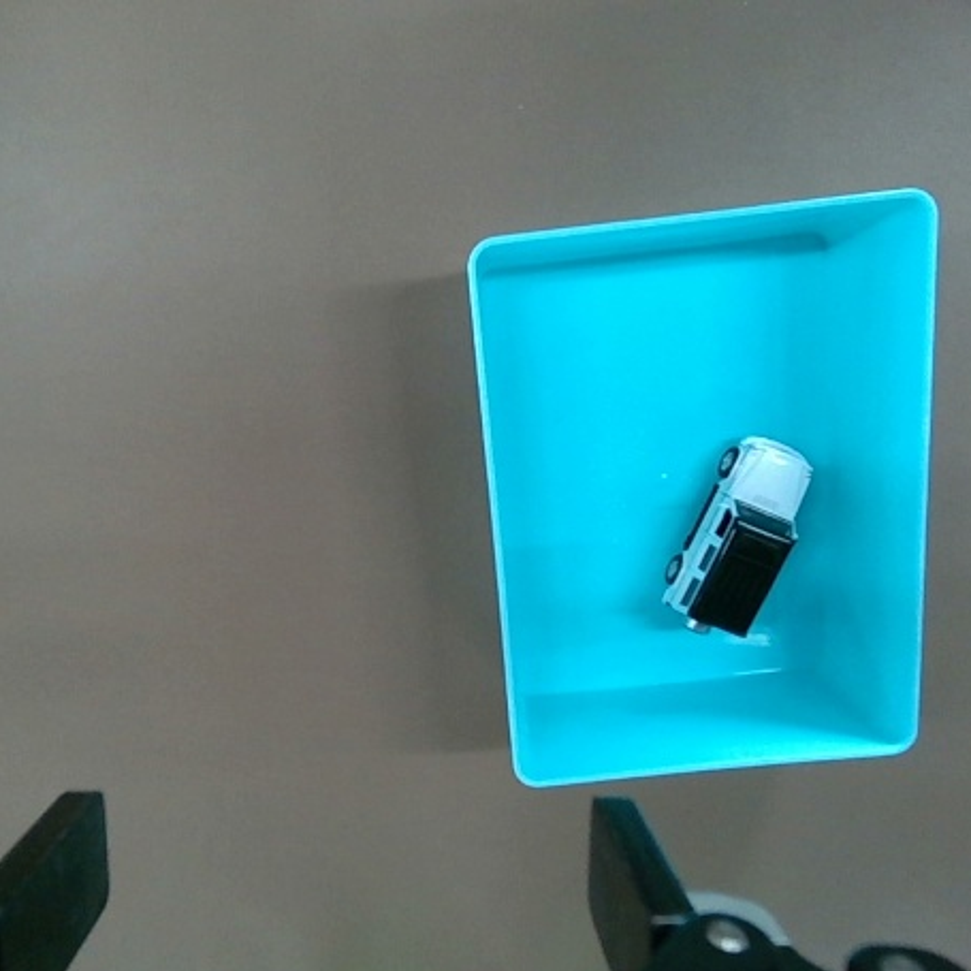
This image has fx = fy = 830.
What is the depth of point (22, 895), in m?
0.118
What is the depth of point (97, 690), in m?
0.605
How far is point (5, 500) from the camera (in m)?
0.574
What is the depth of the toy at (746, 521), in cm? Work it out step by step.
Actual size ≈ 13.0 cm
Opposite edges: (694, 628), (784, 446)
Size in pixels = √((784 − 694)² + (628 − 446)²) = 203 px
Depth = focal length × actual size / size in pixels = 830 × 13.0 / 203 = 53.2 cm
